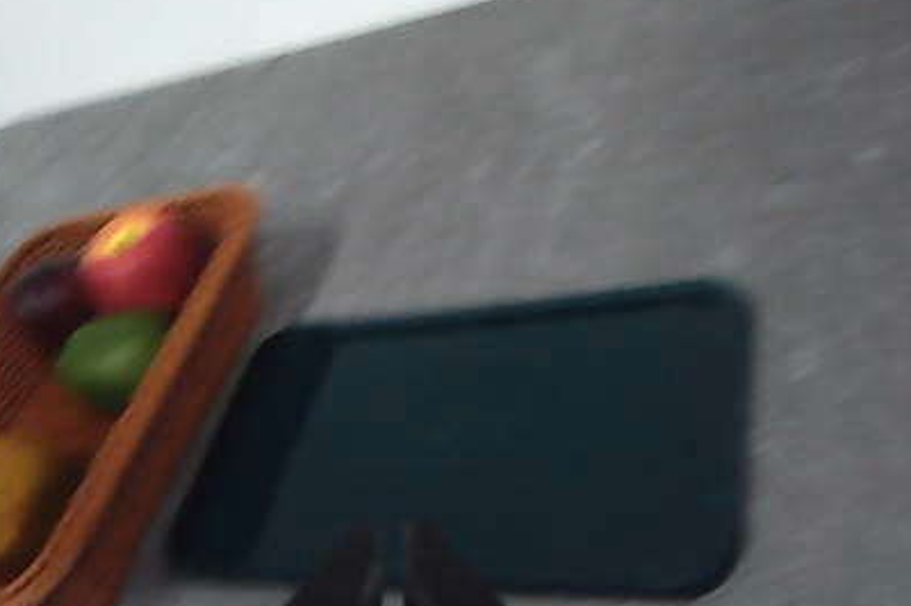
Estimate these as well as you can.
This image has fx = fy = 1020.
Suppose you drive the end effector forward by 100 mm. Would you still come up short of the flat dark rectangular plate at x=483, y=436? Answer yes or no.
yes
How far sideways must you move the gripper to be aligned with the flat dark rectangular plate at x=483, y=436, in millimeters?
right 43 mm
